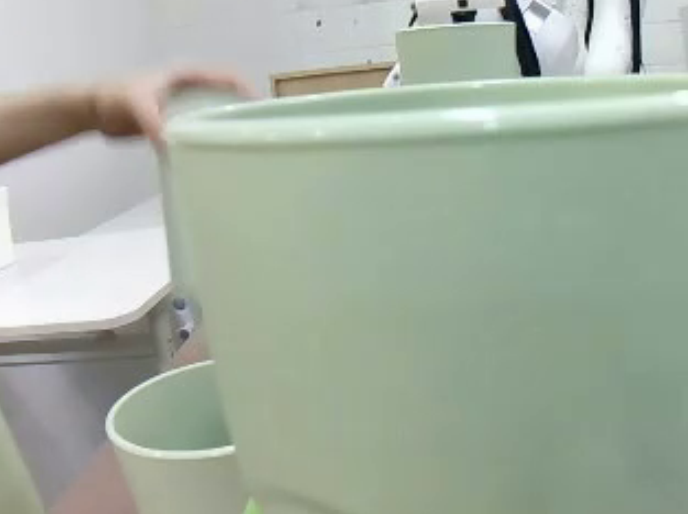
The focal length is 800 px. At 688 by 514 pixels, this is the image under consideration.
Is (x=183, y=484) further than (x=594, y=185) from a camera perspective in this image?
Yes

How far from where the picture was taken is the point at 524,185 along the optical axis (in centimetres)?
6.6

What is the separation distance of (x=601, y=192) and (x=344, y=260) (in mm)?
24

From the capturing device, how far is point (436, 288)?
71 mm

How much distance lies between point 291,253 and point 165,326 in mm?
1142

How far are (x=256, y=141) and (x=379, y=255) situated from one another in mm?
16

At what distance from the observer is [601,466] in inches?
3.00

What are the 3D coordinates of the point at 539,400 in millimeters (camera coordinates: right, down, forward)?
(18, 14, 73)

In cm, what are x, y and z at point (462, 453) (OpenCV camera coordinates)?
(1.1, 2.0, 7.6)

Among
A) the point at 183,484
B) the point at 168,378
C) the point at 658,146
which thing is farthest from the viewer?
the point at 168,378

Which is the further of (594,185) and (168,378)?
(168,378)

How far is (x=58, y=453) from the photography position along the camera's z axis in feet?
7.36

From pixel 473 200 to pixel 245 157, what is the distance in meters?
0.02

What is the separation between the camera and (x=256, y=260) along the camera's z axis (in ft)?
0.26

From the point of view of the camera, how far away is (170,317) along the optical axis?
1207 millimetres

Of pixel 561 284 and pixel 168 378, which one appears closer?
pixel 561 284

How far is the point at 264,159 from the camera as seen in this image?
0.242 ft

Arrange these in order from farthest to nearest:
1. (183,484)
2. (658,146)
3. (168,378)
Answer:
1. (168,378)
2. (183,484)
3. (658,146)

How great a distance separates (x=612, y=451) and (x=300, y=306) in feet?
0.11

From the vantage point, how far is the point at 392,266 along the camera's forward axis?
7.1 cm

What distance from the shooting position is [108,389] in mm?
2591

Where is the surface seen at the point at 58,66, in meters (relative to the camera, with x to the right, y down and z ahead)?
(-0.963, -0.616, 2.490)

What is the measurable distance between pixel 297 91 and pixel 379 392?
232.7cm
